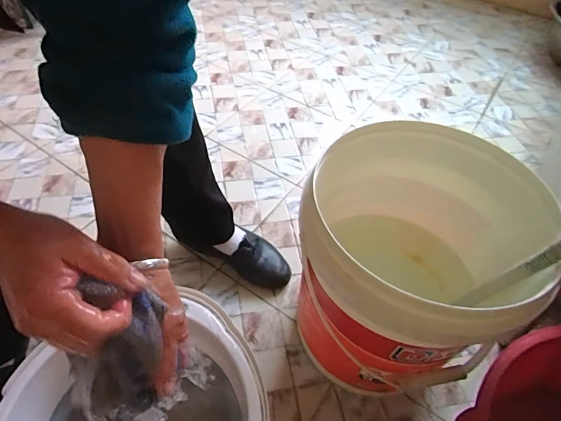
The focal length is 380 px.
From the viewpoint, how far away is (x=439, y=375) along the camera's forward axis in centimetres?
52.9

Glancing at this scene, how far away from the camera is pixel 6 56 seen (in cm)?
122.8

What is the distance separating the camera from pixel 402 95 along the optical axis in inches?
48.18

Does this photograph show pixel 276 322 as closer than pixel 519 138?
Yes

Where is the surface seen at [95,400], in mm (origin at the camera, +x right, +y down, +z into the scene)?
(-155, 159, 311)

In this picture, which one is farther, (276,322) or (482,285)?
(276,322)

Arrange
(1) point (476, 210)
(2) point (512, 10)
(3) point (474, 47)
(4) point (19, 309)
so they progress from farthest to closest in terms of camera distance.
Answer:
(2) point (512, 10) > (3) point (474, 47) > (1) point (476, 210) > (4) point (19, 309)

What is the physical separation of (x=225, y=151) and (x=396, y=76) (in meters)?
0.676

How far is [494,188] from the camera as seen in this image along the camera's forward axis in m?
0.534

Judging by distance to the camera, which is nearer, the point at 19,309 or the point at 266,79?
the point at 19,309

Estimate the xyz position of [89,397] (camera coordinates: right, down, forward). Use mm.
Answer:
(-162, 158, 314)

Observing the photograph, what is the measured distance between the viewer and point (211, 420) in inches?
17.90

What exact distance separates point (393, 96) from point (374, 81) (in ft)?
0.334

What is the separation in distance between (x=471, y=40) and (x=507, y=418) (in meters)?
1.419

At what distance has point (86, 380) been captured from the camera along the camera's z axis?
0.305 m

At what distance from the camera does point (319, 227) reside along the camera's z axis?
41.9 cm

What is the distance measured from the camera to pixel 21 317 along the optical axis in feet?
0.818

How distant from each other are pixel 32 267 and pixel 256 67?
3.831 feet

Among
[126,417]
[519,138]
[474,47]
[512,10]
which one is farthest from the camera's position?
[512,10]

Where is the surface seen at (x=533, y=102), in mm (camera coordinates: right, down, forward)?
(835, -358, 1272)

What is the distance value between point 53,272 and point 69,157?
32.23 inches

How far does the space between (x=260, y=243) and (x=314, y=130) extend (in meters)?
0.470

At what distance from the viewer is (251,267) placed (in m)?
0.753
